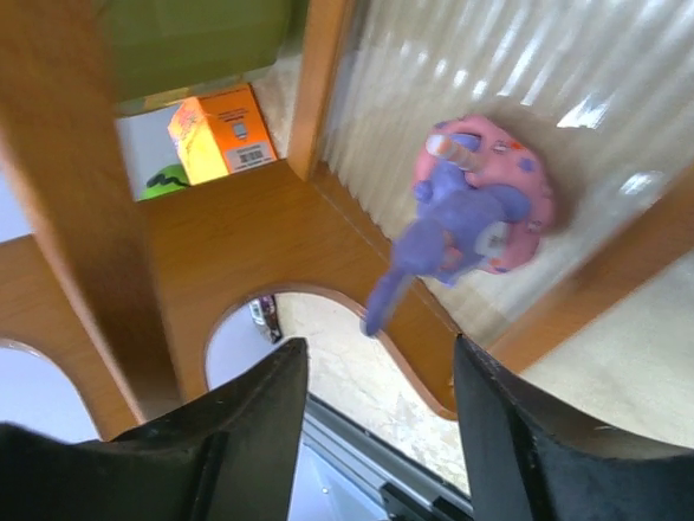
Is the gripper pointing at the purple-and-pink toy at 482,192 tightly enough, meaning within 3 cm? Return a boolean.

False

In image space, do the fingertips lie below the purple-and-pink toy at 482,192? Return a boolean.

True

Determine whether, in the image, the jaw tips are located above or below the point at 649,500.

Above

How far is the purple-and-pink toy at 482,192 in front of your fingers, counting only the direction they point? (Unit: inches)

Roughly 1.7 in

